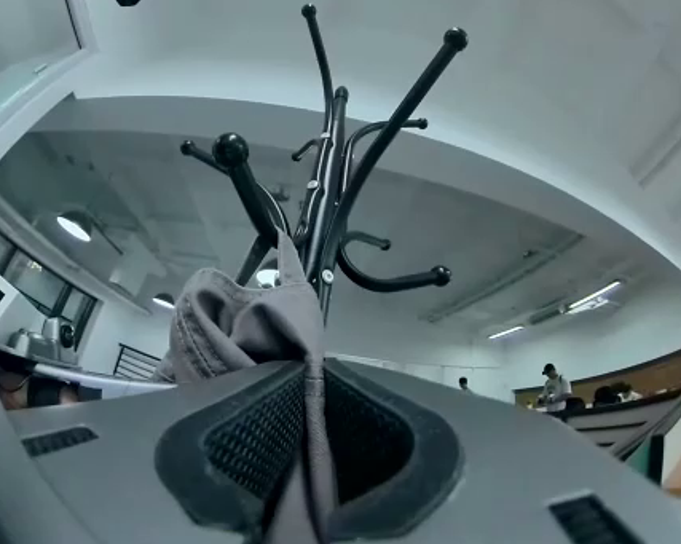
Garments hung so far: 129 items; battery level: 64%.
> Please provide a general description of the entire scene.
The photograph shows an indoor room with pale walls and ceiling lights, seen through a strongly distorting wide-angle lens. A dark coat stand with several curved arms rises in the centre, with a piece of grey-brown fabric hanging from it. A grey device surface with a dark mesh-like recess occupies the foreground, and a few people are visible in the background on the right.
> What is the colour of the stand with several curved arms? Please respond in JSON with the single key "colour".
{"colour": "black"}
> Which one is closer up, the point near (327, 177) or point (415, 206)?
point near (327, 177)
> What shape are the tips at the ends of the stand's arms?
Round, like balls
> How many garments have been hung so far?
129 items
